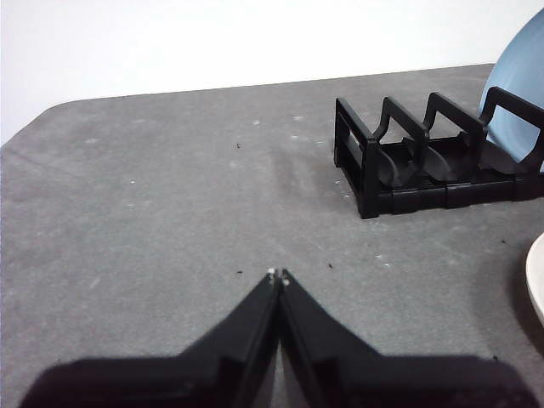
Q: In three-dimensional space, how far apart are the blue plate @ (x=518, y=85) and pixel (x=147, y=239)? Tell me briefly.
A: Just about 42.5 centimeters.
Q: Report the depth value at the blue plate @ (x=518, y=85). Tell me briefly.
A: The blue plate @ (x=518, y=85) sits about 42.9 centimeters away.
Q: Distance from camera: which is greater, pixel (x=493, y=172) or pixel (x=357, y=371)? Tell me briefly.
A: Pixel (x=493, y=172) is the farther one.
